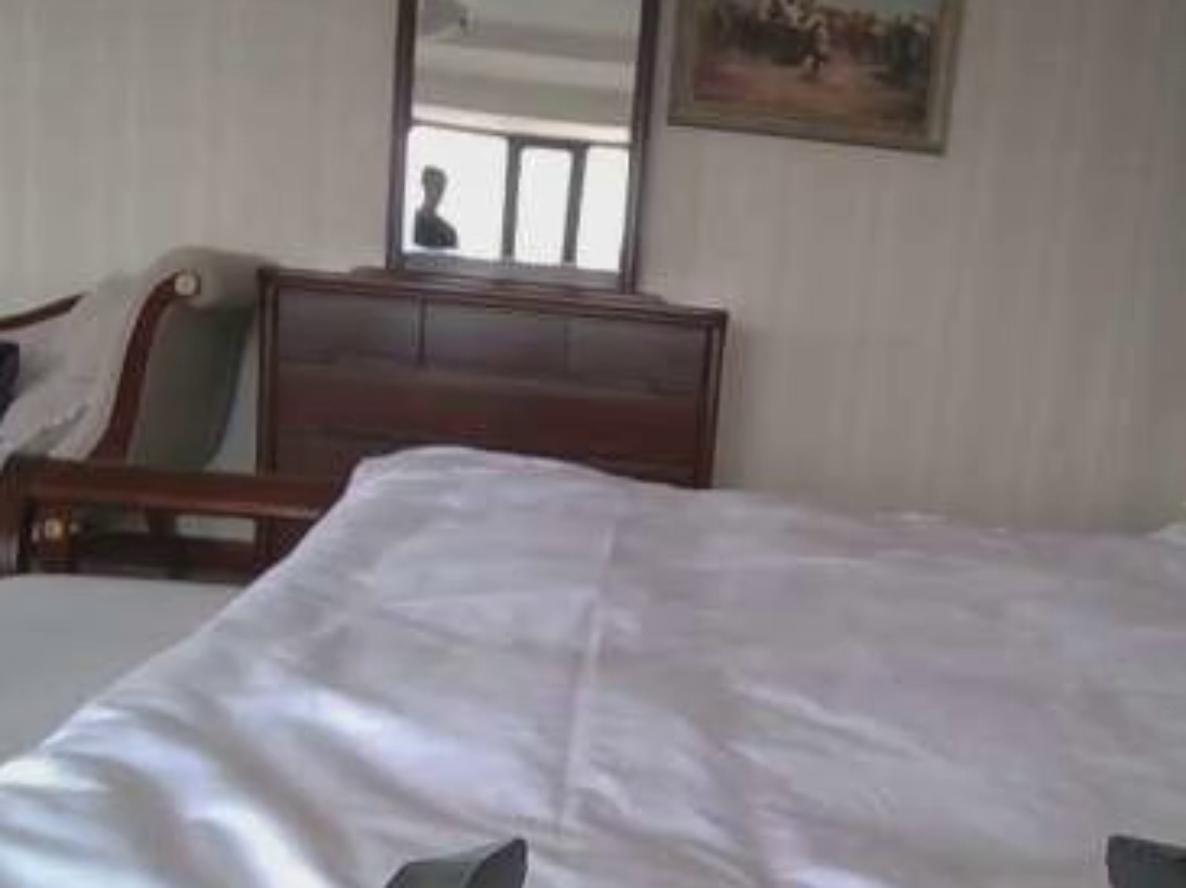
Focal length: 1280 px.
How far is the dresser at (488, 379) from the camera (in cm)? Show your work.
Physical size: about 113.1 cm
Edges: (265, 372), (718, 387)
Size in pixels = sqrt((718 - 265)^2 + (387 - 372)^2) = 453 px
Distance from the camera = focal length * physical size / size in pixels = 1280 * 113.1 / 453 = 319.6 cm
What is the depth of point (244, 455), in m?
3.461
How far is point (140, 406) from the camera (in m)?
2.939
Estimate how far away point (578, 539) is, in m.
1.284
